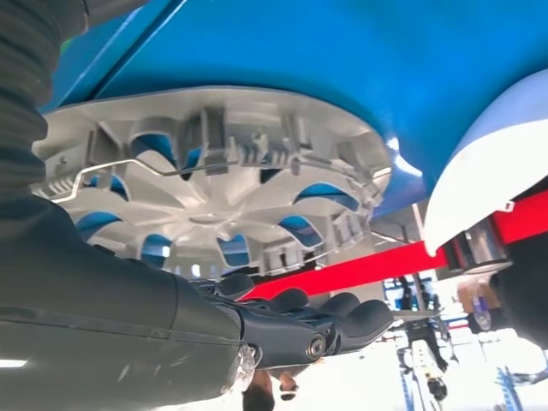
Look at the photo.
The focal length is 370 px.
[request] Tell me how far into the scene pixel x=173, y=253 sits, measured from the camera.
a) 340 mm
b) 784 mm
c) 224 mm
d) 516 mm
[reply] d) 516 mm
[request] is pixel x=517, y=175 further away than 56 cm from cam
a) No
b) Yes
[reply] a) No
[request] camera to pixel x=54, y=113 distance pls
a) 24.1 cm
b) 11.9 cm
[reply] a) 24.1 cm
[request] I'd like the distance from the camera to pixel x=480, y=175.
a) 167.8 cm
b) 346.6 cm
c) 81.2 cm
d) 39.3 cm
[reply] d) 39.3 cm
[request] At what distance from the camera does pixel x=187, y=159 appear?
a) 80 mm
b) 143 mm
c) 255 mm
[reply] c) 255 mm
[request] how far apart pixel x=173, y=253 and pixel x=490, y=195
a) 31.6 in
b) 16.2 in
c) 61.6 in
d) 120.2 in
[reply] b) 16.2 in
